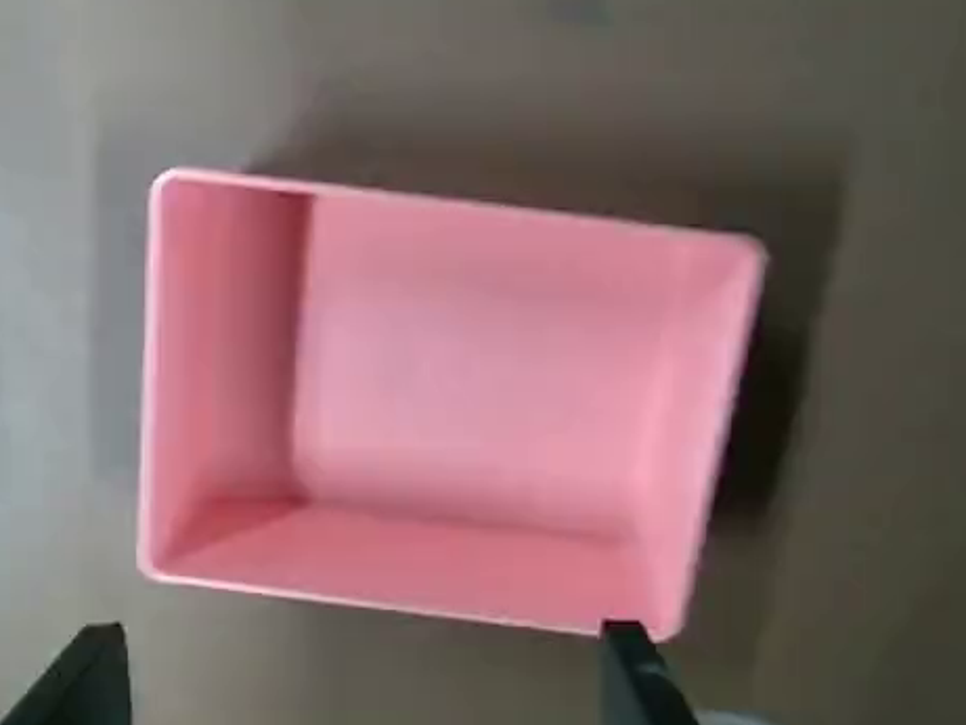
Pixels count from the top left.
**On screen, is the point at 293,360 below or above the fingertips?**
Above.

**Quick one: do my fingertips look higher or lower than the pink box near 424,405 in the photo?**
Lower.

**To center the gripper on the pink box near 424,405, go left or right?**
Right.

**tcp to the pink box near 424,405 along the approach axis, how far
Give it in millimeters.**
394 mm.

